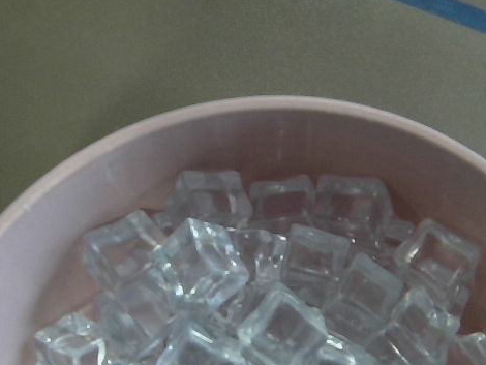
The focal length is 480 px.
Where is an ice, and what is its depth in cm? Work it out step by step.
Location: (116, 253)
Endpoints: (86, 269), (157, 227)
Size in the image = sqrt((157 - 86)^2 + (269 - 227)^2) = 82 px
Physical size: about 2.8 cm
Depth = focal length * physical size / size in the image = 480 * 2.8 / 82 = 16.4 cm
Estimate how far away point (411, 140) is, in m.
0.13
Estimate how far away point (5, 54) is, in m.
0.21
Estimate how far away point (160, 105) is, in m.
0.22
